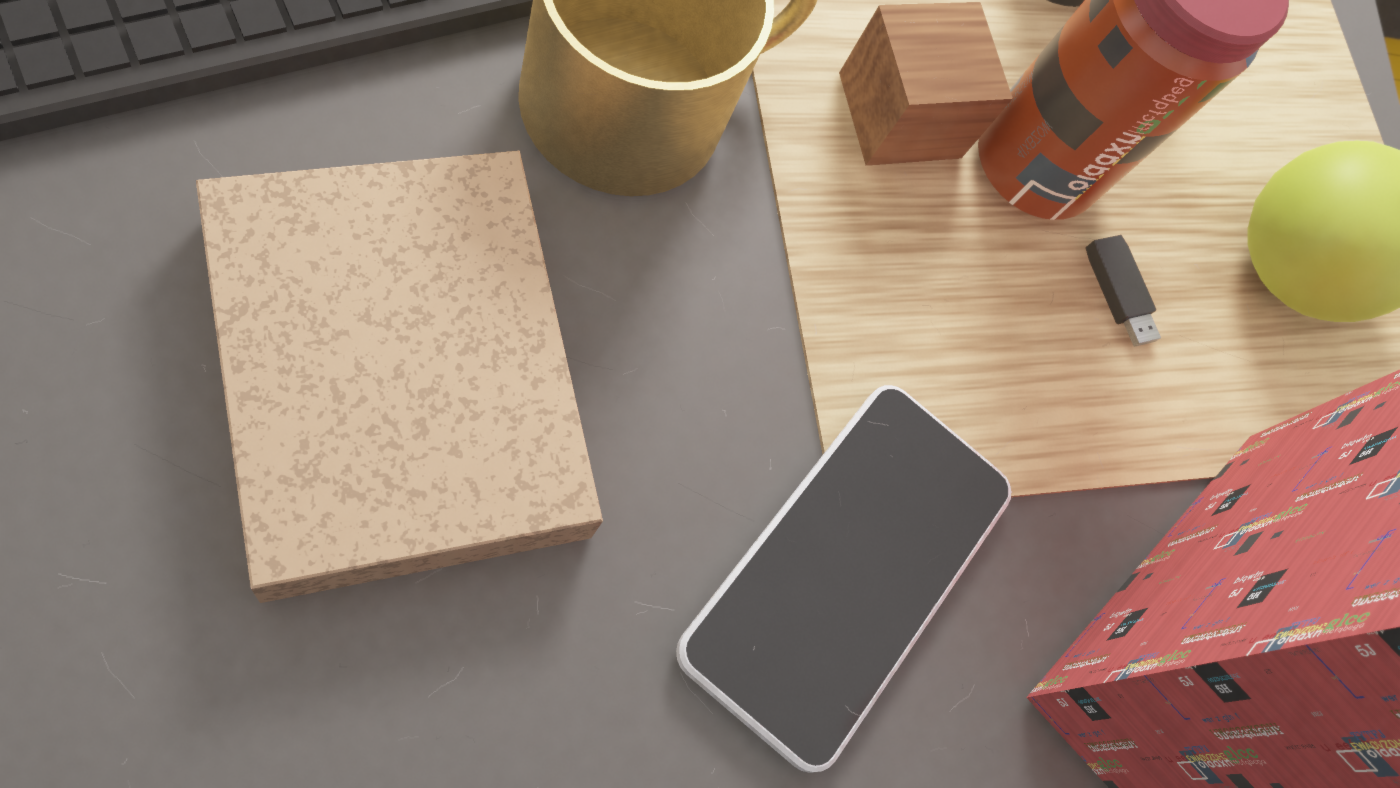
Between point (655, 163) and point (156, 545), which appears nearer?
point (156, 545)

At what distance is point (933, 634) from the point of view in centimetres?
44.4

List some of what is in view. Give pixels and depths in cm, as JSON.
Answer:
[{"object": "box", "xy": [391, 371], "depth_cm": 39.9}, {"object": "block", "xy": [923, 82], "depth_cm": 46.8}]

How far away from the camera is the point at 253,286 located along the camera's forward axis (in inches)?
15.63

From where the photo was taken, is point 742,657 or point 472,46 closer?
point 742,657

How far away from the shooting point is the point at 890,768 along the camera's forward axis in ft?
1.386

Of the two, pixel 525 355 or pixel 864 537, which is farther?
pixel 864 537

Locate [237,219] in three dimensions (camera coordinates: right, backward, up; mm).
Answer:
(-161, -404, 61)

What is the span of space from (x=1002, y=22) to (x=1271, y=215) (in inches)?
6.00

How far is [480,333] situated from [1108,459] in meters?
0.264

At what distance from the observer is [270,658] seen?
1.264ft

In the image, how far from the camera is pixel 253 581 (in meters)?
0.365

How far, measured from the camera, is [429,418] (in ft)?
1.300

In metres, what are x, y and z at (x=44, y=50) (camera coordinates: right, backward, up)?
(-0.235, -0.416, 0.123)

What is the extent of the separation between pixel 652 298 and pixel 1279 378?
11.30 inches

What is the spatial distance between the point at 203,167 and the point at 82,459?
118 mm

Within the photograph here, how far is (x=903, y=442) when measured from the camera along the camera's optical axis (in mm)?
456

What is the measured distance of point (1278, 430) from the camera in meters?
0.481
